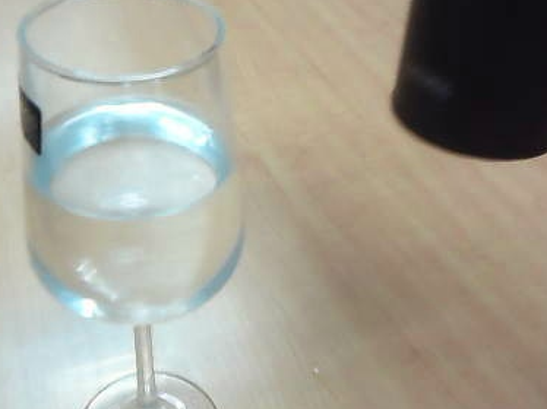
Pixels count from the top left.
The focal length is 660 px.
The z-distance from the camera to the spot at [252, 98] is 57.0 cm.
The vector from the spot at [70, 278] to the spot at [375, 354] has a length of 22.4 cm.
Measured from the camera, the spot at [332, 2] is 72.4 cm away.
From the lens, the spot at [464, 195] is about 49.9 cm away.
